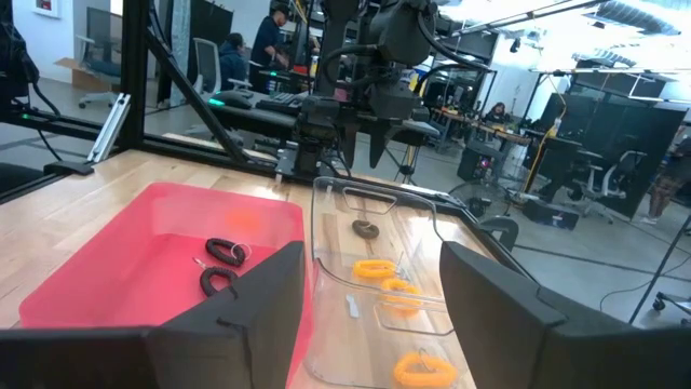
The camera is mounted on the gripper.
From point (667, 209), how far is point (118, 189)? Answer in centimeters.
630.7 centimeters

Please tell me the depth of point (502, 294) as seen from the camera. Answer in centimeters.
7.3 centimeters

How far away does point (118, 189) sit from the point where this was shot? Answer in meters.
0.530 meters

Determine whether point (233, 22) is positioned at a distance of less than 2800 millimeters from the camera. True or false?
false

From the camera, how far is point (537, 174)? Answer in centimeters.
437.9 centimeters

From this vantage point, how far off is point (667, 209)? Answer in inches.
185.3 inches

